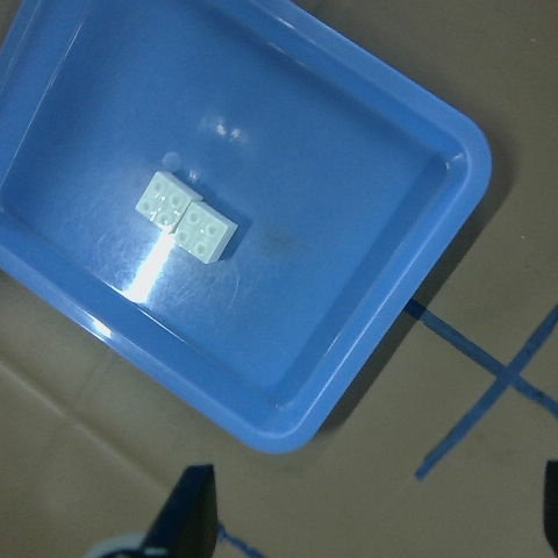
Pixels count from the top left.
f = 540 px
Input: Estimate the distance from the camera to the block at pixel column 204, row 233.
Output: 37.9 cm
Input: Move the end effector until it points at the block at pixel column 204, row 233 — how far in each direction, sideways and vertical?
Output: 10.6 cm left and 6.5 cm up
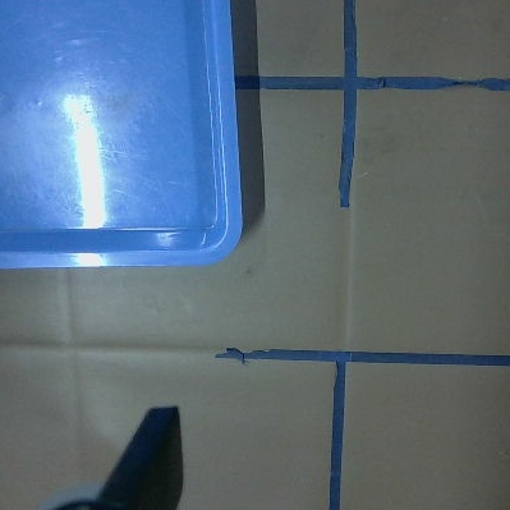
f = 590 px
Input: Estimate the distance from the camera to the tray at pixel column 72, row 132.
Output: 48.9 cm
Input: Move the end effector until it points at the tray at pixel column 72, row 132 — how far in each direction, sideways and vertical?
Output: 21.2 cm left and 7.9 cm up
